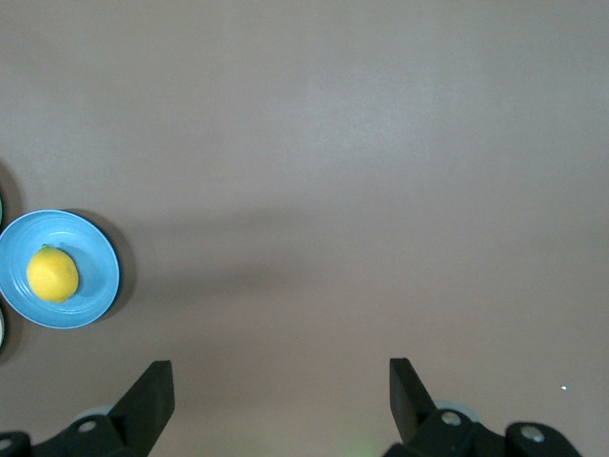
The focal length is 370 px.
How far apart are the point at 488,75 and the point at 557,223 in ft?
0.878

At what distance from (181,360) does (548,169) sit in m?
0.694

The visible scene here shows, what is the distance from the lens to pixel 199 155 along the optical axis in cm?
58.0

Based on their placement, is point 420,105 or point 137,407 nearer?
point 137,407

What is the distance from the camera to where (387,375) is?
652 millimetres

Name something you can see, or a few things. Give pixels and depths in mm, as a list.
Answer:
- lemon [53, 274]: 551 mm
- blue plate [93, 260]: 597 mm

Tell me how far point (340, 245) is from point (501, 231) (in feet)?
0.885

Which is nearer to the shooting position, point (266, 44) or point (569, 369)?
point (266, 44)

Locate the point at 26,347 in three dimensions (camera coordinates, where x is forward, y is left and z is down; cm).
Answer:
(63.4, 48.7, 20.3)

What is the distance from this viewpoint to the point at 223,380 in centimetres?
65.0

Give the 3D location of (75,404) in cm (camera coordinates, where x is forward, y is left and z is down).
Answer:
(65.5, 41.5, 31.3)

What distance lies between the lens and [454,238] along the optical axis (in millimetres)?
609

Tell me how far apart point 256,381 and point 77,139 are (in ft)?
1.633

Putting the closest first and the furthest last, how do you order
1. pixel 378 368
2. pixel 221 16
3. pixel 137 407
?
pixel 137 407 < pixel 221 16 < pixel 378 368

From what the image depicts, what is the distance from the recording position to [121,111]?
56.7cm

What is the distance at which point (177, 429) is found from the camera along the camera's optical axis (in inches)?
26.24

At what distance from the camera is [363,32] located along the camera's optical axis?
0.551 meters

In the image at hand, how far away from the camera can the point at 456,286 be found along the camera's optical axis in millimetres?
624
